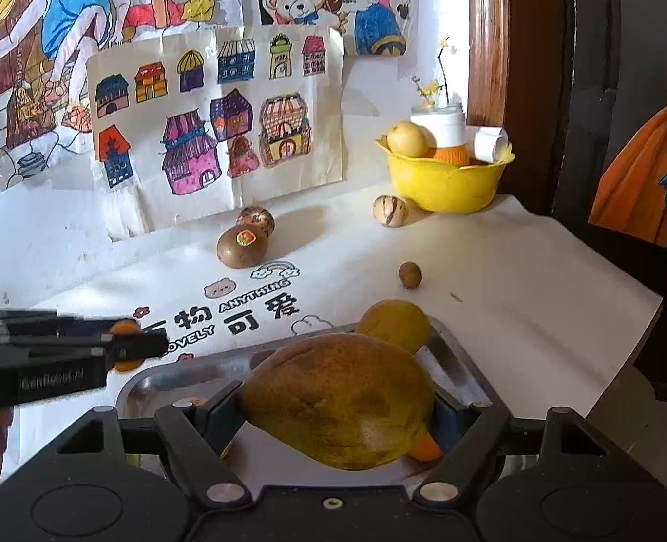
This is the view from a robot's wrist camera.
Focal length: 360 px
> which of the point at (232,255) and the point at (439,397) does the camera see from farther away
The point at (232,255) is the more distant one.
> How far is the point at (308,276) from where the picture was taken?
Close to 42.8 centimetres.
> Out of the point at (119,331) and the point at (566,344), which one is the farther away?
I'd go with the point at (566,344).
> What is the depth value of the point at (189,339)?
The depth is 34.7 centimetres.
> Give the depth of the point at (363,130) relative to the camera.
The camera is 57.7 centimetres from the point at (363,130).
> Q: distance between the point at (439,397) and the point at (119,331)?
Looks like 19.3 centimetres.
